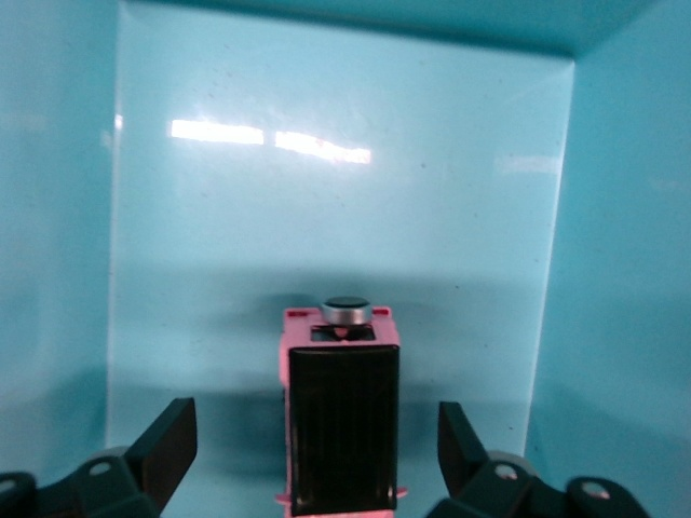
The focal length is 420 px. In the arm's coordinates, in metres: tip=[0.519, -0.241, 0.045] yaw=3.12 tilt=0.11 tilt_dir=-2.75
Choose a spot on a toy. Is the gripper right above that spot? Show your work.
Toy: at (340, 417)
Spot straight below the gripper: (320, 412)
Offset right in the picture ~ 0.008 m
Offset up in the picture ~ 0.000 m
Picture right, in the arm's axes = (cos(yaw), sin(yaw)) = (cos(3.12), sin(3.12)) = (-1.000, 0.022)
Picture up, in the arm's axes = (-sin(yaw), cos(yaw)) = (-0.022, -1.000)
Move = offset right * picture right + offset up * picture up = 0.008 * (-1.000, 0.022) + 0.000 * (-0.022, -1.000) = (-0.008, 0.000) m
Goal = tip + move = (0.519, -0.241) + (-0.008, 0.000) = (0.511, -0.241) m
Distance to move = sqrt((-0.008)**2 + 0.000**2) = 0.008 m
Lined up (within 0.02 m)? 0.008 < 0.02, so yes
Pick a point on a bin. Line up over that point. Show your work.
Bin: at (325, 194)
Spot straight below the gripper: (320, 412)
Offset right in the picture ~ 0.007 m
Offset up in the picture ~ 0.089 m
Picture right, in the arm's axes = (cos(yaw), sin(yaw)) = (cos(3.12), sin(3.12)) = (-1.000, 0.022)
Picture up, in the arm's axes = (-sin(yaw), cos(yaw)) = (-0.022, -1.000)
Move = offset right * picture right + offset up * picture up = 0.007 * (-1.000, 0.022) + 0.089 * (-0.022, -1.000) = (-0.009, -0.089) m
Goal = tip + move = (0.519, -0.241) + (-0.009, -0.089) = (0.510, -0.330) m
Distance to move = sqrt((-0.009)**2 + (-0.089)**2) = 0.089 m
Lined up before moving (within 0.02 m)? 0.089 >= 0.02, so no
